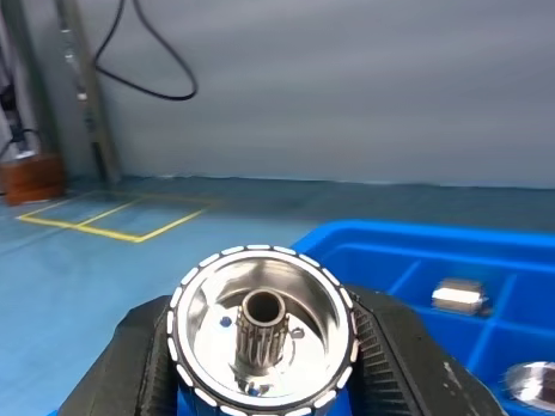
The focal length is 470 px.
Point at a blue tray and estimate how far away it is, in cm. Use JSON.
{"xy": [536, 276], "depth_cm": 22.1}
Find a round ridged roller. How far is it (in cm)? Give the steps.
Position in the image: (262, 342)
Edge pixels: (171, 357), (354, 332)
Span in the image = sqrt((354 - 171)**2 + (357 - 332)**2) = 185 px
Actual span ~ 3.1 cm
Distance = focal length * actual span / span in the image = 470 * 3.1 / 185 = 7.9 cm
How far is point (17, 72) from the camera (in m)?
0.945
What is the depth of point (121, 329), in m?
0.080
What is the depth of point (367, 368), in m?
0.076
